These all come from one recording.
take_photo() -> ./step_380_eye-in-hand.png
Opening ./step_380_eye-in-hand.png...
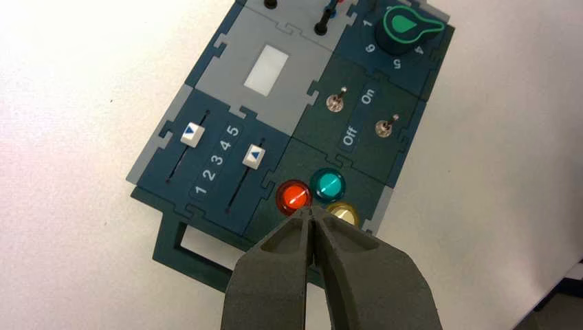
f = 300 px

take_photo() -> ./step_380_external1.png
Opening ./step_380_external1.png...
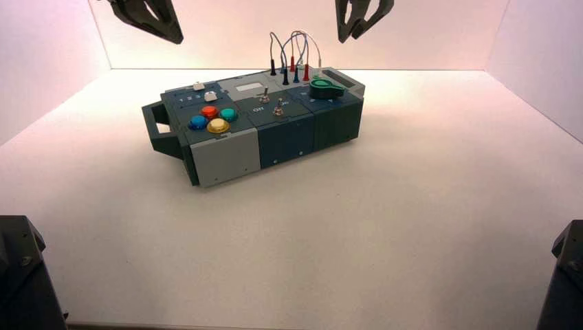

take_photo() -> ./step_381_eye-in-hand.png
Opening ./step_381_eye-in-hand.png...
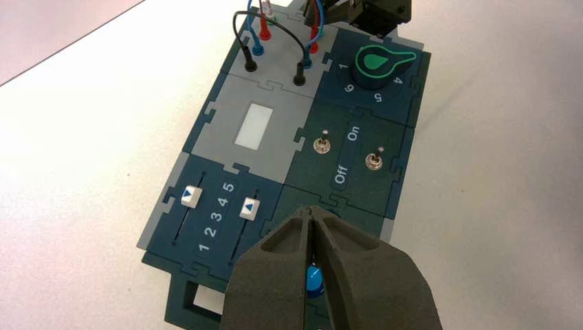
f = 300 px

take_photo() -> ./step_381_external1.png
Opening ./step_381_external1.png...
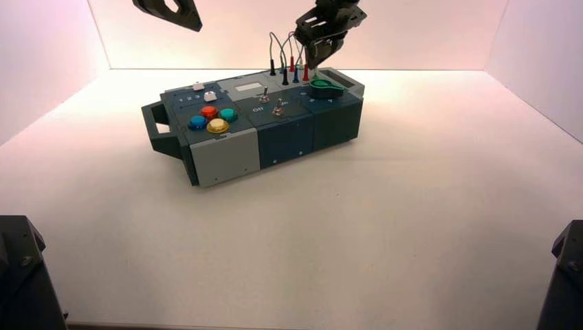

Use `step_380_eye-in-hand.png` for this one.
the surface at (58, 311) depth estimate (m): 0.301
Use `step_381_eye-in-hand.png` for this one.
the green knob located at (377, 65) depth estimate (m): 0.306
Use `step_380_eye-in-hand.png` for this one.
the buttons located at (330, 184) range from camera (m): 0.266
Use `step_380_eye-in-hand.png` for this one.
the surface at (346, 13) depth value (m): 0.309
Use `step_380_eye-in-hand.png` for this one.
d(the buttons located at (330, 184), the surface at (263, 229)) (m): 0.071
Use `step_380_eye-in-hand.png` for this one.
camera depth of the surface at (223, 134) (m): 0.268
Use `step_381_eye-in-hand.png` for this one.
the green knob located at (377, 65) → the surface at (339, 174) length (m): 0.120
